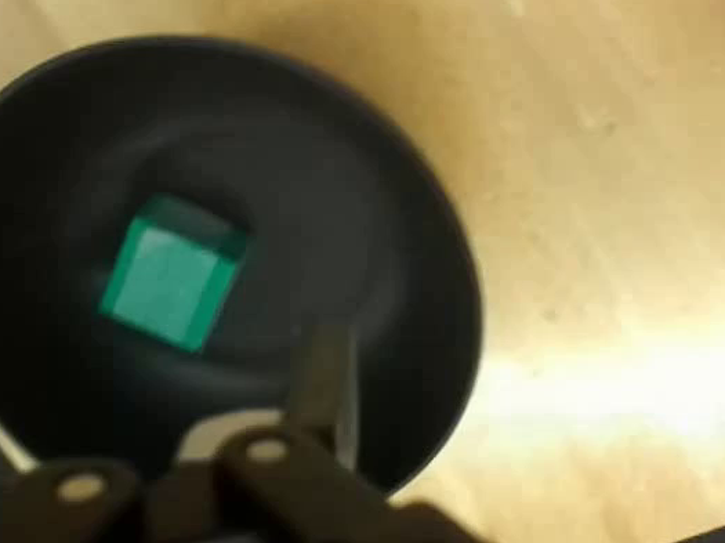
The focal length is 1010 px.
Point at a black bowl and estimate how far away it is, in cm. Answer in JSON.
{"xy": [189, 118], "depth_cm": 34.4}
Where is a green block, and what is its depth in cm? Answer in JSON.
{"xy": [177, 263], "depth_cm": 34.6}
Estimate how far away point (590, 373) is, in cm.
37.8
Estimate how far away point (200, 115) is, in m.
0.344
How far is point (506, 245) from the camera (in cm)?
36.2
